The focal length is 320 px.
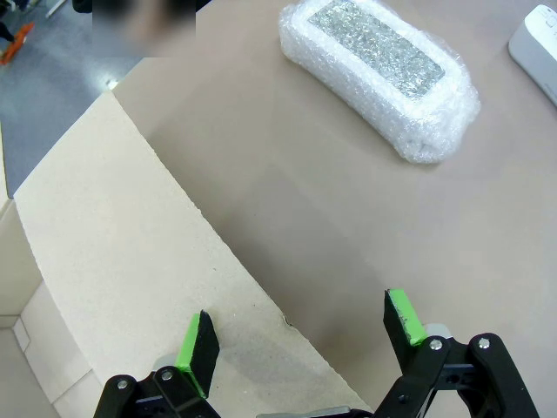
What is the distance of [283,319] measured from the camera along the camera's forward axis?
138 millimetres

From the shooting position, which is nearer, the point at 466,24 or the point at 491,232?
the point at 491,232

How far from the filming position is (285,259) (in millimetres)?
249

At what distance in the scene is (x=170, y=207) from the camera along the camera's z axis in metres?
0.156

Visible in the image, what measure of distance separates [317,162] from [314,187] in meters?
0.021

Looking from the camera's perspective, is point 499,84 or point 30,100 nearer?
point 499,84

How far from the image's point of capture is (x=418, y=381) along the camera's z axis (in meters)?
0.076

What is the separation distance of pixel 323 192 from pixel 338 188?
1.3 cm

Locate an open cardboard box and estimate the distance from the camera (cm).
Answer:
[97, 262], 16.2 cm

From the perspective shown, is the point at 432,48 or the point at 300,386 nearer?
the point at 300,386

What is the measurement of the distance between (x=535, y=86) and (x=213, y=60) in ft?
1.080

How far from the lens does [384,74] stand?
0.200 metres

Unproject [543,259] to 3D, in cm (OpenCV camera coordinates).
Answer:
(23.4, 4.2, 20.4)

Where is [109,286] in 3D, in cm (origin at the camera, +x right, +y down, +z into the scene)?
(-9.6, 4.2, 15.8)

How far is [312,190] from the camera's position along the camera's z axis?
251mm

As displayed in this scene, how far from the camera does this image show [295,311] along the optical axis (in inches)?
9.54

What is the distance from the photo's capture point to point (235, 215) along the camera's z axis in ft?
0.856

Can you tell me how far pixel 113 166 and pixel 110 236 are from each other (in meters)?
0.041
